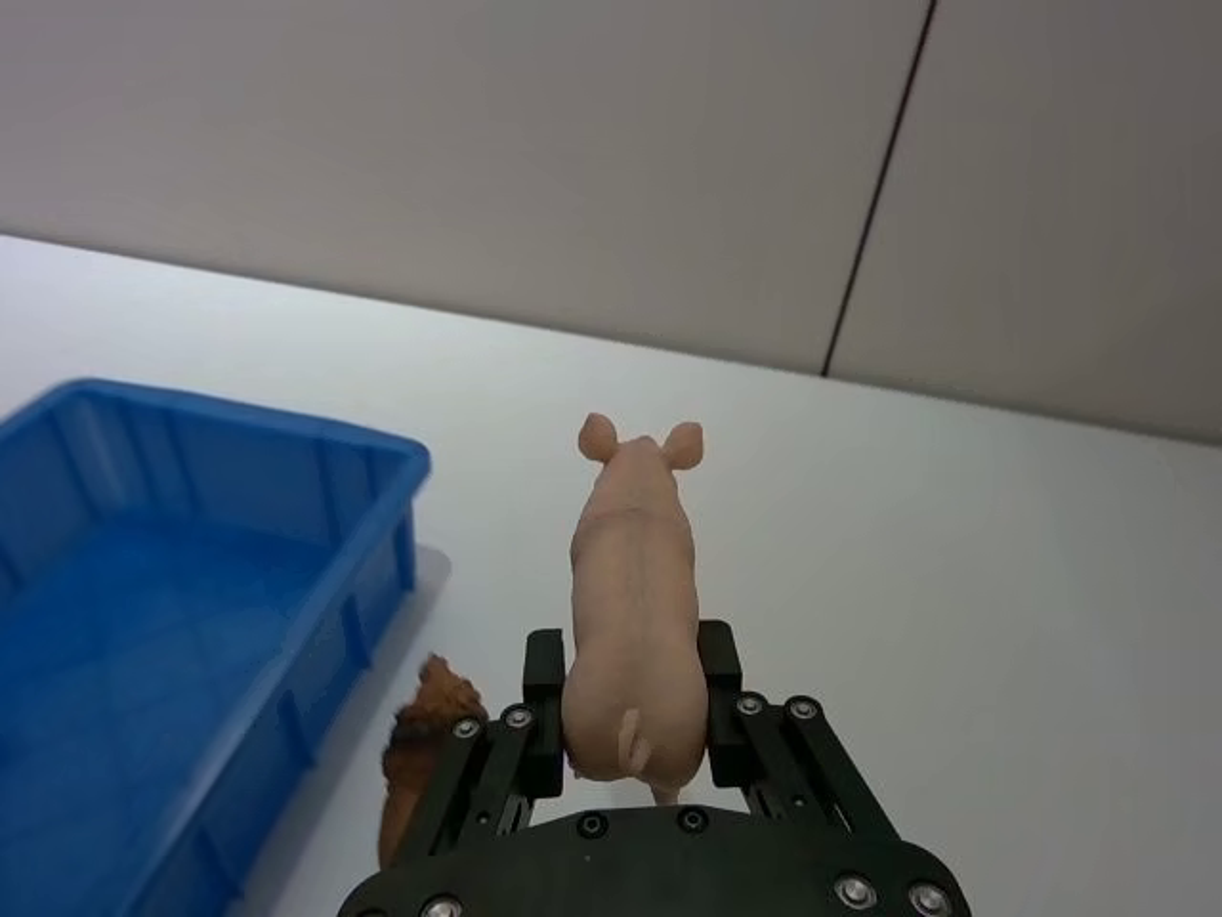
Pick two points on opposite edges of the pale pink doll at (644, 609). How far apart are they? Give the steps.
Real size ≈ 2.7 cm
Endpoints: (572, 605), (697, 612)
Apparent size = sqrt((697 - 572)^2 + (612 - 605)^2) = 125 px
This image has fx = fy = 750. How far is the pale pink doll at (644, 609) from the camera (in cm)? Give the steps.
Depth = focal length * real size / apparent size = 750 * 2.7 / 125 = 16.2 cm
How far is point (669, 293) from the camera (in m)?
0.55
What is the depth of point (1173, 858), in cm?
28.6
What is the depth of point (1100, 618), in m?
0.39
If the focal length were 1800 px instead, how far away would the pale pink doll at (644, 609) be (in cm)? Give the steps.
Depth = focal length * real size / apparent size = 1800 * 2.7 / 125 = 38.9 cm
